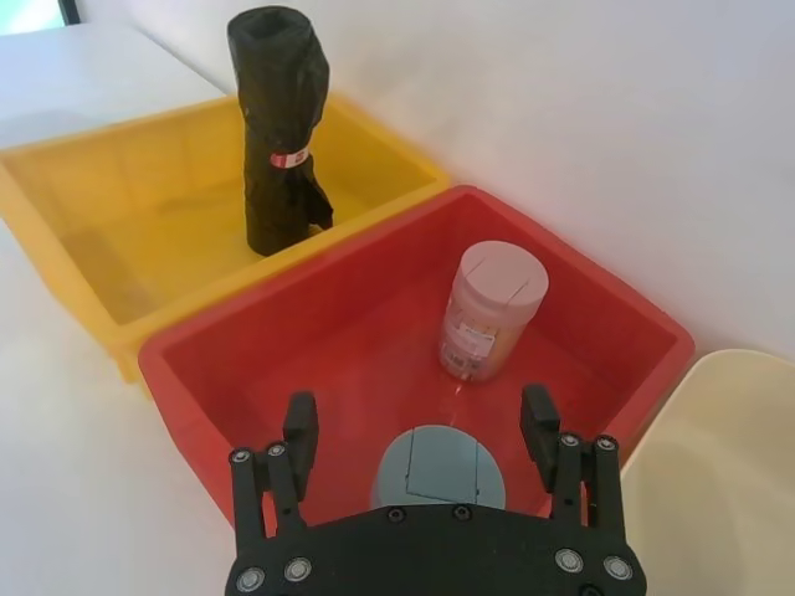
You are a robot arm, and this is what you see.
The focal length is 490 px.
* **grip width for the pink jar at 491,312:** 4.5 cm.
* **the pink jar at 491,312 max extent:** 8.7 cm.
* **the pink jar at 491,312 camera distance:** 25.9 cm.
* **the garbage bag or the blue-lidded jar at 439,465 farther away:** The garbage bag.
